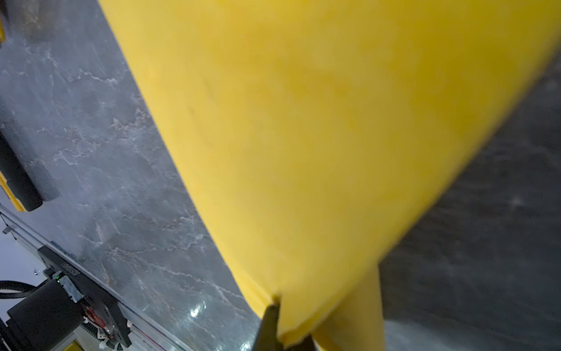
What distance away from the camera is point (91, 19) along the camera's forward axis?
0.377ft

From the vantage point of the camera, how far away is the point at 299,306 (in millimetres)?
91

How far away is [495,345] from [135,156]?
0.151 metres

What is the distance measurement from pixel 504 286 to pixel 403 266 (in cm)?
2.2

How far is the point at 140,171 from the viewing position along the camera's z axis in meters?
0.152

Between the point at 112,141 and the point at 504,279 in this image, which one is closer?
the point at 504,279

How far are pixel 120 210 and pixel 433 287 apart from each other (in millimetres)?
180

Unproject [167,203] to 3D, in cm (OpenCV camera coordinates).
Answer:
(-5.6, 1.2, 15.1)

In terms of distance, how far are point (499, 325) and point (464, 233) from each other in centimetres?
2.6

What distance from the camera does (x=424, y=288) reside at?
85 millimetres

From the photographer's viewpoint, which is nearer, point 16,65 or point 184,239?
point 184,239

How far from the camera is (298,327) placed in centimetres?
8.3

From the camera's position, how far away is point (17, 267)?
2.019ft

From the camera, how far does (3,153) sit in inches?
11.17

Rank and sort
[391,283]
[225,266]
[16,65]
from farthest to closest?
[16,65] → [225,266] → [391,283]

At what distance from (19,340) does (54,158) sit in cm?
21.2

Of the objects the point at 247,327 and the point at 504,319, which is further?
the point at 247,327

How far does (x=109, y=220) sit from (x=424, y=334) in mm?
204

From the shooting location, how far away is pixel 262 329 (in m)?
0.083

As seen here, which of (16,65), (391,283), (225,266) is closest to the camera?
(391,283)

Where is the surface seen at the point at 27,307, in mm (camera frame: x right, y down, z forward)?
(-271, 131, 337)

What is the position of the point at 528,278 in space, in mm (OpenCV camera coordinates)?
(54, 21, 67)

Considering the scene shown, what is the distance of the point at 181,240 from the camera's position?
6.34 inches
